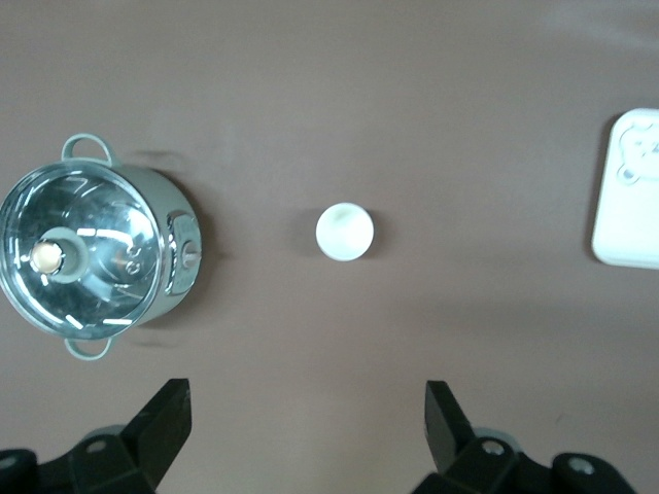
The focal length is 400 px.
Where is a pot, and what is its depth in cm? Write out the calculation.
Pixel: (101, 237)
Edges: (25, 316), (164, 177)
Span in pixels = √((164 - 25)² + (316 - 177)²) = 197 px
Real span ≈ 26.6 cm
Depth = focal length × real span / span in pixels = 400 × 26.6 / 197 = 54.0 cm
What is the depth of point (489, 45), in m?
0.577
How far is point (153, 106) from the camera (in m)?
0.631
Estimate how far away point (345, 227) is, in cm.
56.1
